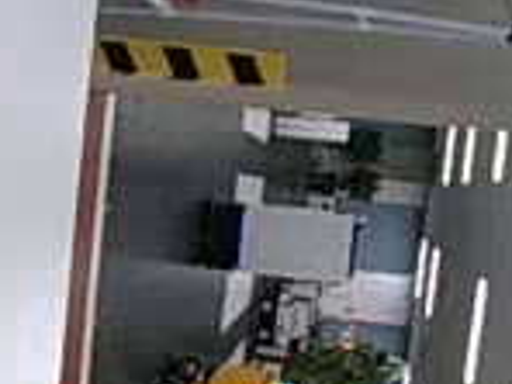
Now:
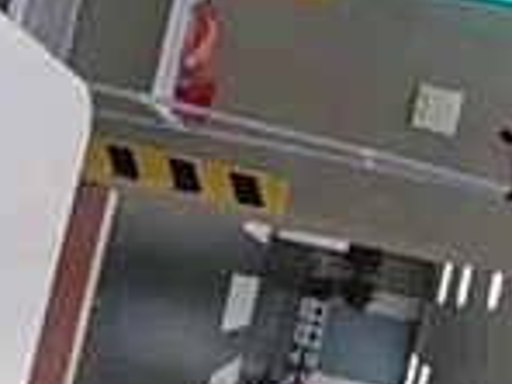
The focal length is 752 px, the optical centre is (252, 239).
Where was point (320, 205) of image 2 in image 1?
[318, 77]
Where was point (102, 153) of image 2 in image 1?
[96, 50]
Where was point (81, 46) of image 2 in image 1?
out of view
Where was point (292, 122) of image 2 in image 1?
out of view
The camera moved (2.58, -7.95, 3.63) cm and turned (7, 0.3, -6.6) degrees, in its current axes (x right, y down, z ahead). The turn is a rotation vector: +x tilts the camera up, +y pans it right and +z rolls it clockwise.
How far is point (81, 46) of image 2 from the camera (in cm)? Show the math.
In image 1: out of view, so can't triangulate
Depth by eye ≈ 223.6 cm
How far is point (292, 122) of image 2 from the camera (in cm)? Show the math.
In image 1: out of view, so can't triangulate
Depth by eye ≈ 214.5 cm
